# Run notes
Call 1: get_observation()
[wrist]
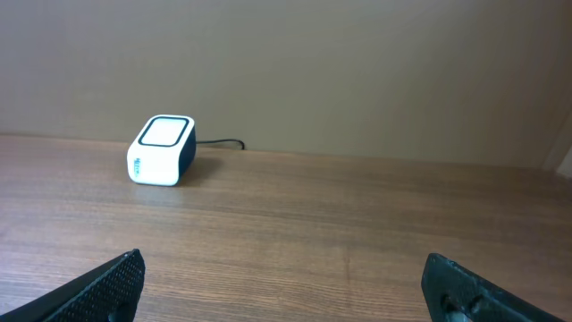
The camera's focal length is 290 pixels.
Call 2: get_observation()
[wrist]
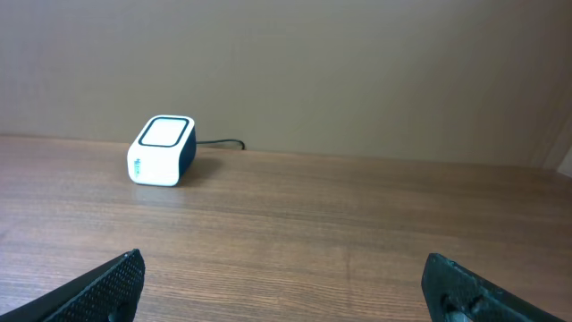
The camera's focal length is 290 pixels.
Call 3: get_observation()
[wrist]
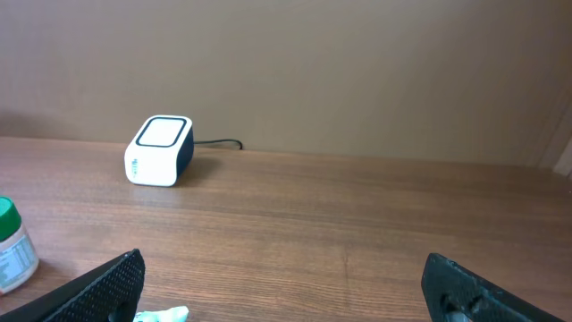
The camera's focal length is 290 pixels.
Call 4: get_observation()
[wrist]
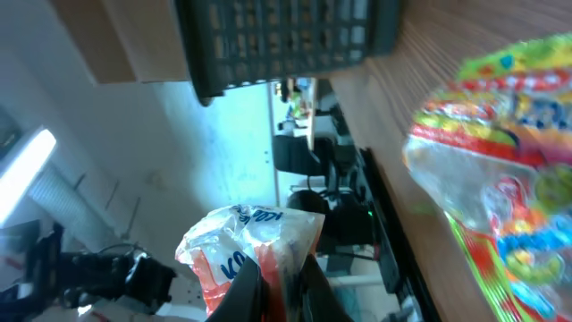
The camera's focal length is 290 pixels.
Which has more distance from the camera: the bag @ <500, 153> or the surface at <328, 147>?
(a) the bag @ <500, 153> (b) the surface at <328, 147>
(b) the surface at <328, 147>
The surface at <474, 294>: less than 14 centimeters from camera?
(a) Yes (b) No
(b) No
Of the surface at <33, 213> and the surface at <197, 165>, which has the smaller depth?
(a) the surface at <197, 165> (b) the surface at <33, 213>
(b) the surface at <33, 213>
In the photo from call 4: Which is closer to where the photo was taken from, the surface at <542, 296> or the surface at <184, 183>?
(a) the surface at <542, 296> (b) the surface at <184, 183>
(a) the surface at <542, 296>
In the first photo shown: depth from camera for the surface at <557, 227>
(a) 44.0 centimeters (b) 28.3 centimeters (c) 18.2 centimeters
(a) 44.0 centimeters
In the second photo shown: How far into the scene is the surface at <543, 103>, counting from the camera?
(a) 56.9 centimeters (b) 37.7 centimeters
(a) 56.9 centimeters
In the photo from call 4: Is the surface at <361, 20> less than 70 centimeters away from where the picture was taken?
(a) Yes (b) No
(a) Yes
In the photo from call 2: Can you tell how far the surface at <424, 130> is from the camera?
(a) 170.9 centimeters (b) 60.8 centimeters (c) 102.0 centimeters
(b) 60.8 centimeters
